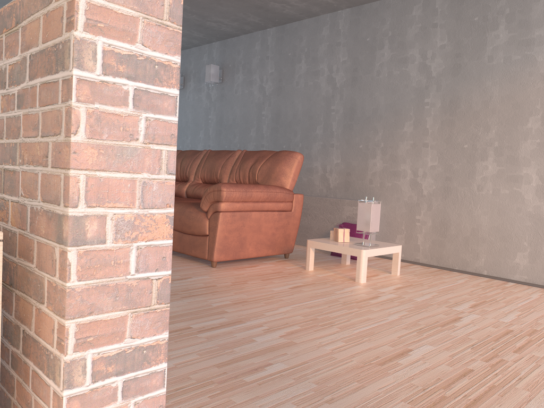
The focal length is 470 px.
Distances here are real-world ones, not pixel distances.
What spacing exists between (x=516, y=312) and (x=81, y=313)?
2.72 m

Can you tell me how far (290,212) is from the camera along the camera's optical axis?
406 cm

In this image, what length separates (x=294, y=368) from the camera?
1806mm

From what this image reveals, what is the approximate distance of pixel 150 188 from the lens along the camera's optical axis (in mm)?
859

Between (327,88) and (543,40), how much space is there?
2055mm

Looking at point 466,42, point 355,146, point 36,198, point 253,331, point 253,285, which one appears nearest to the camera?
point 36,198

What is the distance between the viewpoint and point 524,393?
1.70 meters

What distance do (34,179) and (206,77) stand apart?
18.2ft

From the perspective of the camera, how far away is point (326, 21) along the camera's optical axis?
4.99 meters

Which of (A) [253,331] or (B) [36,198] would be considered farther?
(A) [253,331]

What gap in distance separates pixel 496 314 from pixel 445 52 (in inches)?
93.6

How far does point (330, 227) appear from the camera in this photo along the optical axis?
476 centimetres

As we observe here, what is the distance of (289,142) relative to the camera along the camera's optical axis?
17.7 feet

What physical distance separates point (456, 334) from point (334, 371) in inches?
33.8

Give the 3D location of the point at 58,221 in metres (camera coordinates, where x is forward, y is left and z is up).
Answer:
(0.79, 0.36, -0.03)

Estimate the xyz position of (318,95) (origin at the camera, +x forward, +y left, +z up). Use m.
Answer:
(5.08, -0.50, 1.17)

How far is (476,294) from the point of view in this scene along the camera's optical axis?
10.6 ft

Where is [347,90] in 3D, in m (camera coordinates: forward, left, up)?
(4.81, -0.77, 1.16)

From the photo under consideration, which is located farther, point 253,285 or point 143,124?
point 253,285

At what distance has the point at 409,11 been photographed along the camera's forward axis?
4322 mm

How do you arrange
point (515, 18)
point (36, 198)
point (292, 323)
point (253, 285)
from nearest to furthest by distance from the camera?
point (36, 198) → point (292, 323) → point (253, 285) → point (515, 18)

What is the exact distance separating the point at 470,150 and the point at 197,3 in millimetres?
3090

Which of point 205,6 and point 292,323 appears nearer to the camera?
point 292,323
